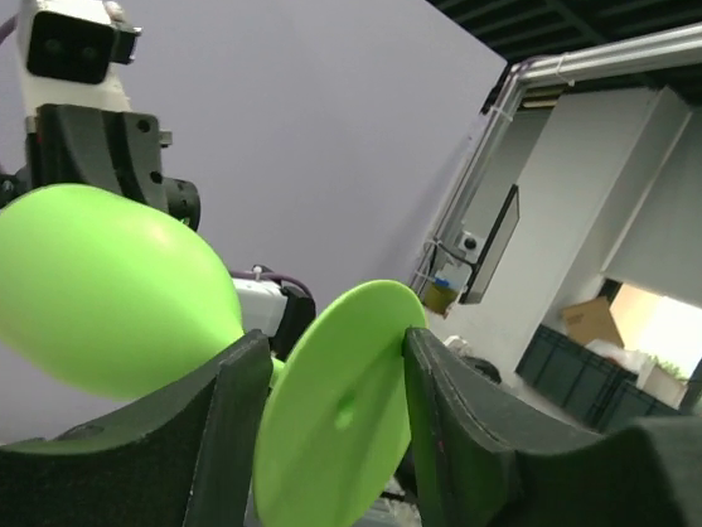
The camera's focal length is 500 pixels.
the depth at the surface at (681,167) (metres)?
2.861
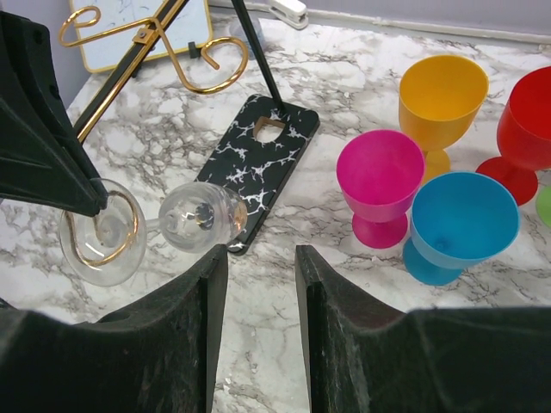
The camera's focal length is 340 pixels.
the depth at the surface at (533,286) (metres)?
0.397
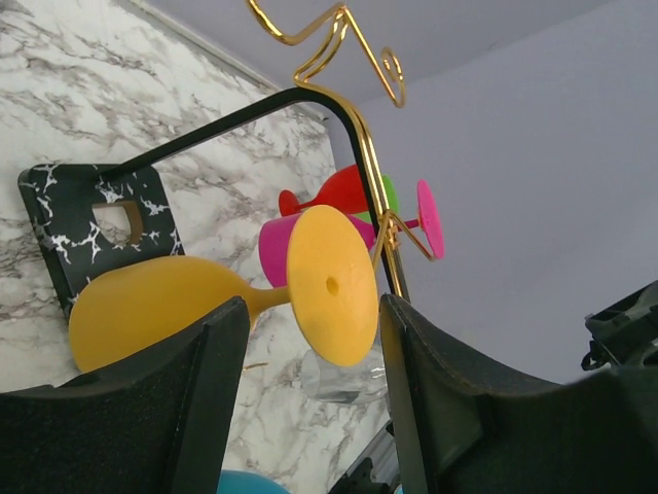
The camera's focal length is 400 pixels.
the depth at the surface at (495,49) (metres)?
0.851
